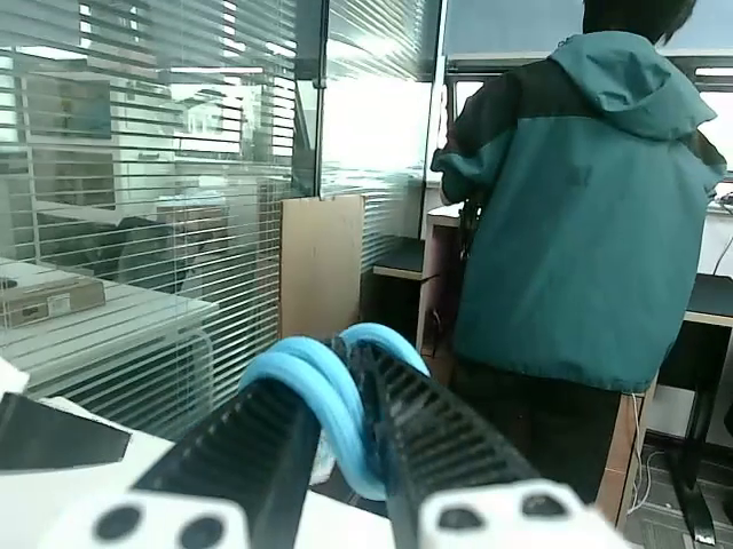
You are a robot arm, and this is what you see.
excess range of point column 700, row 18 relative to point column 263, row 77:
0.666 m
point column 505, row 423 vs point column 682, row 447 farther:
Point column 682, row 447
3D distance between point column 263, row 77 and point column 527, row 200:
0.672 m
